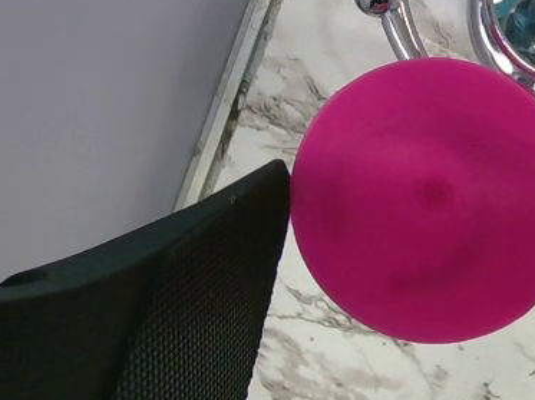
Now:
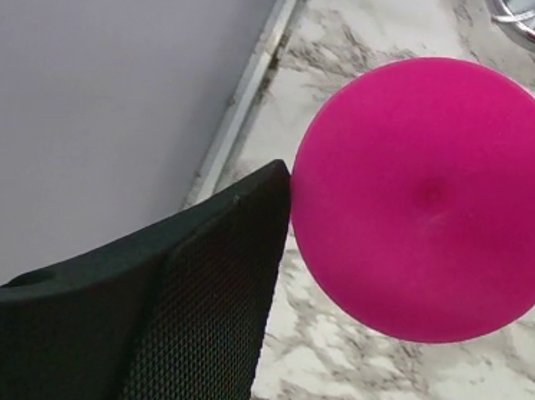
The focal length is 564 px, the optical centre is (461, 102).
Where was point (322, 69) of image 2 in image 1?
[284, 128]
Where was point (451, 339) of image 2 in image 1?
moved
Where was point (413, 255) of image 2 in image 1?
moved
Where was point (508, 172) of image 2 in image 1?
moved
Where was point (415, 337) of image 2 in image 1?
moved
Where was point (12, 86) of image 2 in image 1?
out of view
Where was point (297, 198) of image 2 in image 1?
on the gripper
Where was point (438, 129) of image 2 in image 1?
moved
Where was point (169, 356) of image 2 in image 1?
on the gripper
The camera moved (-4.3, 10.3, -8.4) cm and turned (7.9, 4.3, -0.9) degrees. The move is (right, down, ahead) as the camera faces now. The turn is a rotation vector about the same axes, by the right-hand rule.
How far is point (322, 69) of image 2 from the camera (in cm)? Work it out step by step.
Match in image 1: (284, 128)
Lens distortion: small
With the camera's turn undone = (284, 128) rotated by (-7.9, -4.3, 0.9) degrees = (232, 206)
Shift in y = 206 − 69 = 137 px
Pixels from centre = 206 − 102 = 104 px
Depth = (focal length × move down − pixels from centre × move ahead) / shift = (564 × 10.3 − 104 × (-8.4)) / 137 = (5809.2 − (-873.6)) / 137 = 6682.8 / 137 = 48.8 cm
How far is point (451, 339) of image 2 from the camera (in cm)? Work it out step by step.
Match in image 1: it moved, so can't triangulate
Estimated depth ≈ 14.4 cm
